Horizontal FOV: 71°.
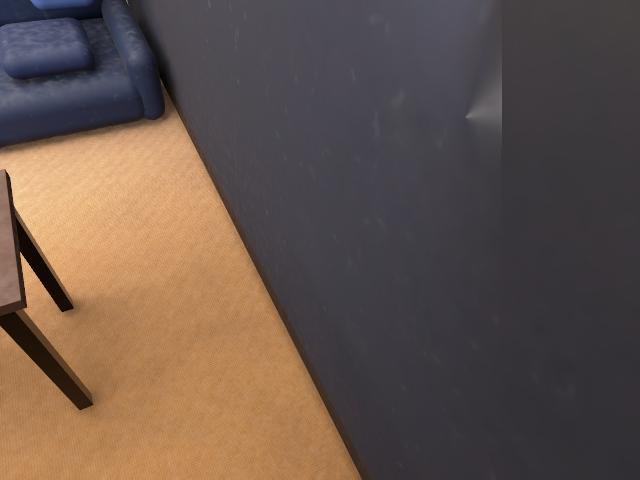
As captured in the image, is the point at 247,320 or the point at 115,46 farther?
the point at 115,46

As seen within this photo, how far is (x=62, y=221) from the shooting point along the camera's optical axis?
233.0 centimetres

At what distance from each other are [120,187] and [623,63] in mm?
2529

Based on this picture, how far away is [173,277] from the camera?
7.150ft

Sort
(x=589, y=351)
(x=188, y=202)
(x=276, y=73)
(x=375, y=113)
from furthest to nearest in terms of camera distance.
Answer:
1. (x=188, y=202)
2. (x=276, y=73)
3. (x=375, y=113)
4. (x=589, y=351)

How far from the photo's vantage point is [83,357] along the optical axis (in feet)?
6.186

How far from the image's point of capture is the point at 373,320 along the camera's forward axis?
3.802 ft

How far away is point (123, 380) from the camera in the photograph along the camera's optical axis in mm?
1841

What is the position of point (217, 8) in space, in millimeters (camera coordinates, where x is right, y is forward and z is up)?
(-355, 1545, 803)

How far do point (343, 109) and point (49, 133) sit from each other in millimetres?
2356

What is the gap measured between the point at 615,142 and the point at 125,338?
1964mm

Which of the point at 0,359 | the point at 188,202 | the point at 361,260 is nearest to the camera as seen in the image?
the point at 361,260

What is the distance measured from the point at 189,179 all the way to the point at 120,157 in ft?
1.505

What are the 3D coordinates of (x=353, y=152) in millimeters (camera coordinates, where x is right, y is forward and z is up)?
(74, 985, 193)

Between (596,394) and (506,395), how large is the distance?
0.613 feet

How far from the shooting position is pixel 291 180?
1.397 meters

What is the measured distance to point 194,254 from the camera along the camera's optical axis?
7.476 feet

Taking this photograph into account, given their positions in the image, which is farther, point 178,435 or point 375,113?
point 178,435

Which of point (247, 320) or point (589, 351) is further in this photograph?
point (247, 320)

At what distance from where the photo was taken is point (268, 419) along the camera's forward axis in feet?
5.900

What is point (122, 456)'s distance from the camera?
65.48 inches

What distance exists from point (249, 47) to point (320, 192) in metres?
0.537

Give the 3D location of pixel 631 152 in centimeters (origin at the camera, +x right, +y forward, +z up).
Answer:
(32.0, 45.8, 9.0)
